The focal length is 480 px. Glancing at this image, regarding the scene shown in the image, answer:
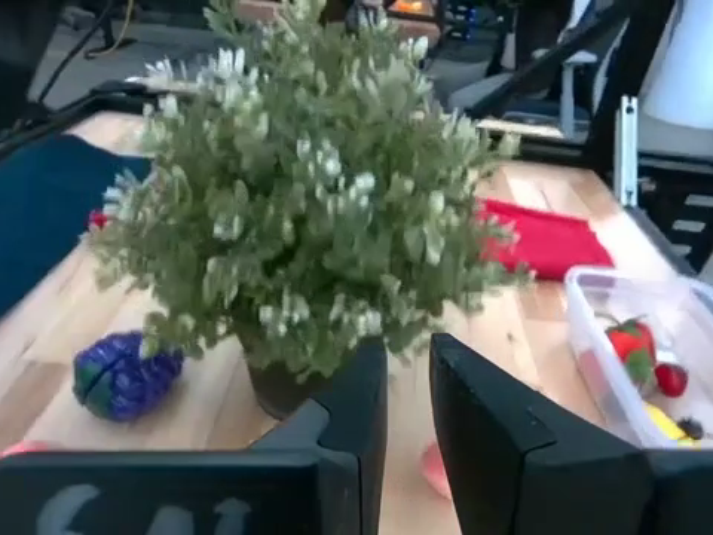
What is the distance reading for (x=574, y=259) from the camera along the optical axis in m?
0.457

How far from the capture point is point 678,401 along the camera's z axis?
1.100 feet

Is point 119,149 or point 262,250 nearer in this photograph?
point 262,250

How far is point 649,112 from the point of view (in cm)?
419.2

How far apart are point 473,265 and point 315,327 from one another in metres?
0.068

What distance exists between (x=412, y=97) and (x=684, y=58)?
4765mm

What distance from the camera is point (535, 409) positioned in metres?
0.069

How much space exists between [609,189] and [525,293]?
33.5 cm

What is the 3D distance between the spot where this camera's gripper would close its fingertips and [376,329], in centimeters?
7.9

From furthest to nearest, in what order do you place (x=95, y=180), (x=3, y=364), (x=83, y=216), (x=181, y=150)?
(x=95, y=180)
(x=83, y=216)
(x=3, y=364)
(x=181, y=150)

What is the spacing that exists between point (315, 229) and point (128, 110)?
67.3cm

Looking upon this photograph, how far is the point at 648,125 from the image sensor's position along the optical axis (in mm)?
4033

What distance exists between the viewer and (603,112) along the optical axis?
0.683m

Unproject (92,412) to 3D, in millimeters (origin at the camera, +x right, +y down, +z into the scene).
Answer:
(-147, 81, 268)

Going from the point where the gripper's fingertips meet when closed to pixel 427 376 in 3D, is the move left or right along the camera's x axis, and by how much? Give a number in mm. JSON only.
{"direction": "right", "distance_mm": 37}

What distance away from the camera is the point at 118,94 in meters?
0.722

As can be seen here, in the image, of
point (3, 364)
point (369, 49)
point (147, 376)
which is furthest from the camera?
point (3, 364)

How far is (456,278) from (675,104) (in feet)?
15.815

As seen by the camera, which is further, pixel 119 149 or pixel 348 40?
pixel 119 149

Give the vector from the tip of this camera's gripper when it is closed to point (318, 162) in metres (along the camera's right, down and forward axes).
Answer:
(-0.024, -0.056, 0.058)

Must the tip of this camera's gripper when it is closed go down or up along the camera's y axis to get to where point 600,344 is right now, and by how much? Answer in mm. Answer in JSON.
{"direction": "down", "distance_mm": 29}

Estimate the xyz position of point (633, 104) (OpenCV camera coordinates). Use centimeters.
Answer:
(39.0, -22.9, 66.9)

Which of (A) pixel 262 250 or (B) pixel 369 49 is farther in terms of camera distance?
(B) pixel 369 49

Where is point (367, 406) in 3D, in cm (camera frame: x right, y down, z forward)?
(0.2, 2.1, 7.1)

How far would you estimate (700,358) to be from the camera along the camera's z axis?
1.229 ft

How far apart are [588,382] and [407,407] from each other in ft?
0.455

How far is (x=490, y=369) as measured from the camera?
0.278 feet
